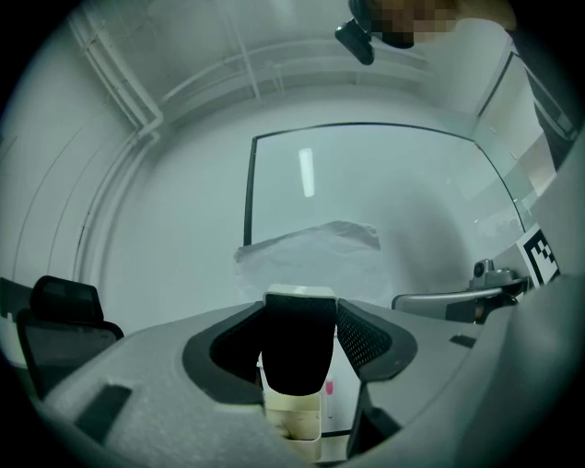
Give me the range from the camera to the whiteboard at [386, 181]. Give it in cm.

Depth: 30.6 centimeters.

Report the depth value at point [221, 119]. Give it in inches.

50.6 inches.

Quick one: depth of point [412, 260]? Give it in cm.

Looks like 23.5 centimeters.

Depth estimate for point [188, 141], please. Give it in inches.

Maybe 49.1 inches.

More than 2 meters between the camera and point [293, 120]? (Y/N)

N

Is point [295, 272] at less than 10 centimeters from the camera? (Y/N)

N

